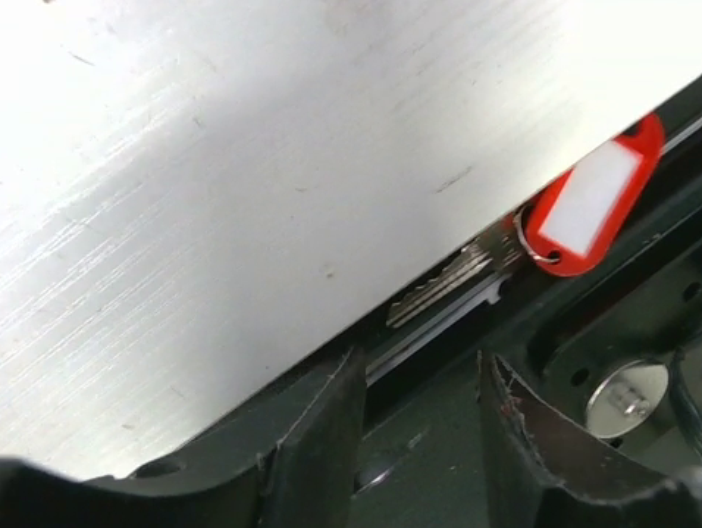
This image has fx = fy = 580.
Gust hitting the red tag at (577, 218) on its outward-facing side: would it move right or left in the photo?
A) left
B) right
A)
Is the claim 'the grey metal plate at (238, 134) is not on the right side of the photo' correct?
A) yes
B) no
A)
